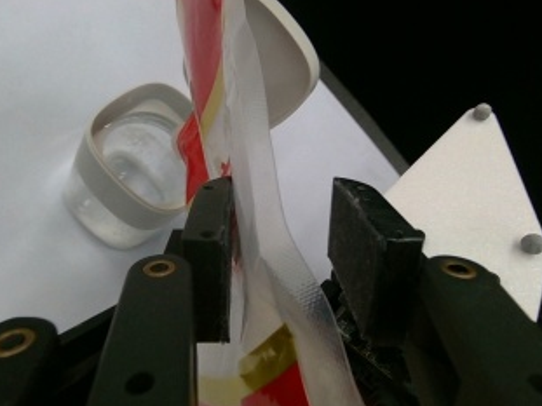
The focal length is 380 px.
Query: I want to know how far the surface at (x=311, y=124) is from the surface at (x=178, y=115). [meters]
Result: 0.231 m
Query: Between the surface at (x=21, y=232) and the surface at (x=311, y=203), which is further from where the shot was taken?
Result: the surface at (x=311, y=203)
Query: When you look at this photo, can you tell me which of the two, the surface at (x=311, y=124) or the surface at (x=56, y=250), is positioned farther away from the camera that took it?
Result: the surface at (x=311, y=124)
